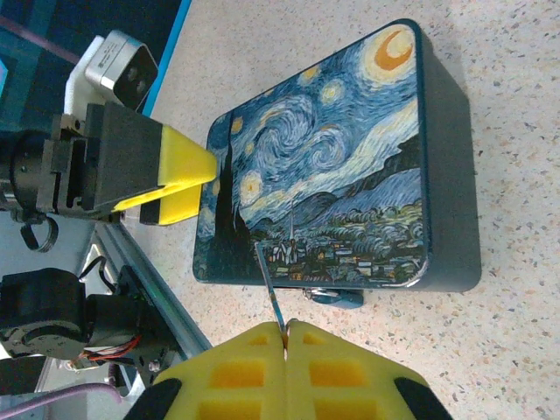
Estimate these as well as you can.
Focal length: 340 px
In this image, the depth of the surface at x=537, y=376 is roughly 15.8 cm.
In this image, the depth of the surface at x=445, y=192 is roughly 15.1 cm.
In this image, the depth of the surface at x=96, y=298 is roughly 40.4 cm.
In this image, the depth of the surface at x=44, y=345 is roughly 34.6 cm.
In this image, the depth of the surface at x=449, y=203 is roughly 15.4 cm.
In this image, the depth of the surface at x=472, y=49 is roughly 21.3 cm.
